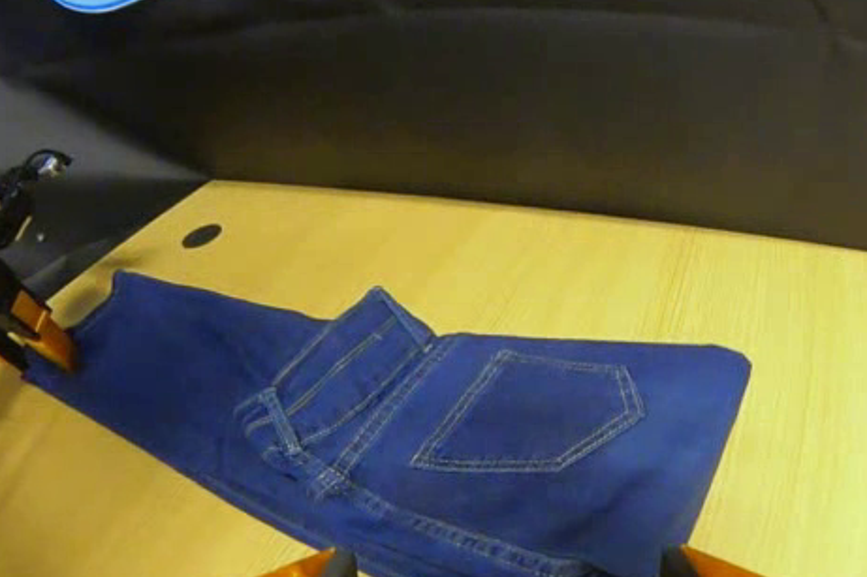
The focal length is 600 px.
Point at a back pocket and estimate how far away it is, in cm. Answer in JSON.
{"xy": [540, 412], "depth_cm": 37.2}
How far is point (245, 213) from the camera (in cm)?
74.8
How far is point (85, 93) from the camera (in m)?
0.716
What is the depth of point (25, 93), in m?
0.750
